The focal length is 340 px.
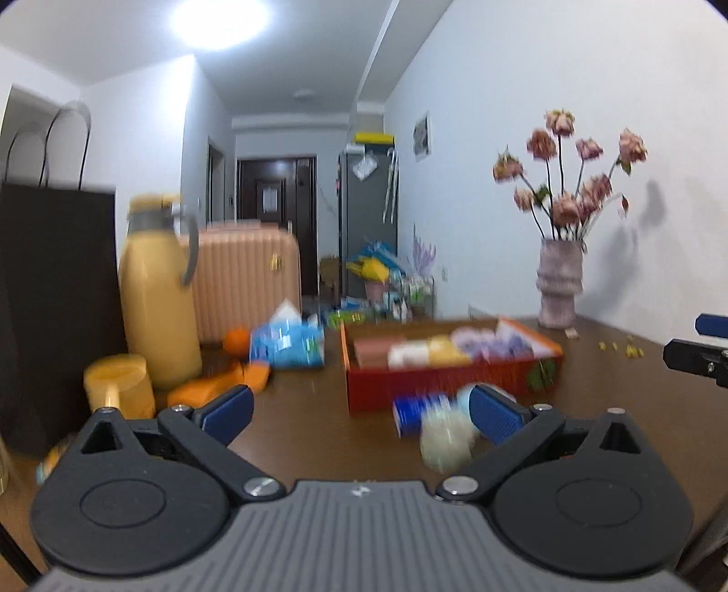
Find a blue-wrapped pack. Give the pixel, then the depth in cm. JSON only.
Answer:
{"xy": [412, 412], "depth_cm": 39.5}

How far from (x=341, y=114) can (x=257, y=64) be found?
73.30 inches

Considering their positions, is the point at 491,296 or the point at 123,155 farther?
the point at 123,155

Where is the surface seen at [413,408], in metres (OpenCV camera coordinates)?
(0.061, 0.128, 0.400)

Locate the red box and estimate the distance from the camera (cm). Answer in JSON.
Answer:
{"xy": [448, 385], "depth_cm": 43.3}

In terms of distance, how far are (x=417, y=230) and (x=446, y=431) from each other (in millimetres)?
2509

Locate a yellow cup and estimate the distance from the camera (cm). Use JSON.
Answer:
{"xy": [121, 391], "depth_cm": 31.6}

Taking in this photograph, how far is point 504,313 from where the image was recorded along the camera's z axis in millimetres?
1473

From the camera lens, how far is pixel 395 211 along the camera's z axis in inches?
128.13

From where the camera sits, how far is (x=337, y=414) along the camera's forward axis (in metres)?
0.441

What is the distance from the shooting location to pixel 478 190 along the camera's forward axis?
5.397ft

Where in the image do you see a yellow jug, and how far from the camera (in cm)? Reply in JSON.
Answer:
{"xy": [157, 296], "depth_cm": 46.7}

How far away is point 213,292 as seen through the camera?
64.9cm

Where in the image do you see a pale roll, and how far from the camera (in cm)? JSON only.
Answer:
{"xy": [446, 439], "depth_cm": 31.3}

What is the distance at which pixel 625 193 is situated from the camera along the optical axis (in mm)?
718

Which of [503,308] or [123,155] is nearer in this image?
[503,308]

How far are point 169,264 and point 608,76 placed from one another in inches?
48.95

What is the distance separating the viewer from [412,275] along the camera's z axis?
2.588 m

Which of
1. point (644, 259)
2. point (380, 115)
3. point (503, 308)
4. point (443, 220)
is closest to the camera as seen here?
point (644, 259)

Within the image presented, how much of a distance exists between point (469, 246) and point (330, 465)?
168.5cm

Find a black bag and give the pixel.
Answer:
(49, 296)

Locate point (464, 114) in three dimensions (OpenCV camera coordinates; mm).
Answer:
(584, -1089, 1675)

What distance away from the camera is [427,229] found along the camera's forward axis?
2473 millimetres
